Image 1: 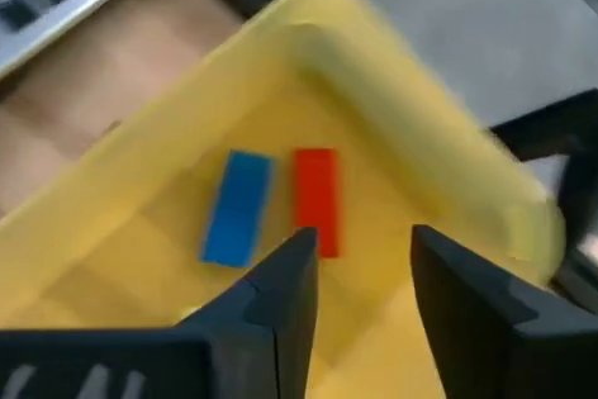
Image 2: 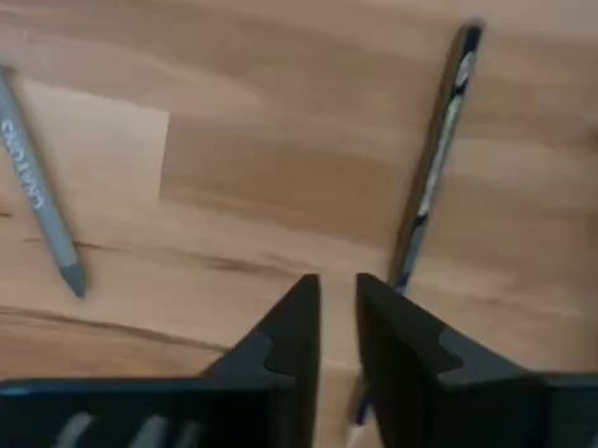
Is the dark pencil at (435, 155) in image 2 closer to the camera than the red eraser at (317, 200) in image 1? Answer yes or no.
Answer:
Yes.
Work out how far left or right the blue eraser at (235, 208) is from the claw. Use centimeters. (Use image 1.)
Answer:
5.1 cm left.
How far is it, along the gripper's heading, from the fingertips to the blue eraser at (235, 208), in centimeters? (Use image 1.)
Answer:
6.1 cm.
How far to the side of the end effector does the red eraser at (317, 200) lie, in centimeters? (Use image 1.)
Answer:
1.7 cm left.
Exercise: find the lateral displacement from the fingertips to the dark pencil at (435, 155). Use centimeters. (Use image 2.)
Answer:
3.7 cm right.
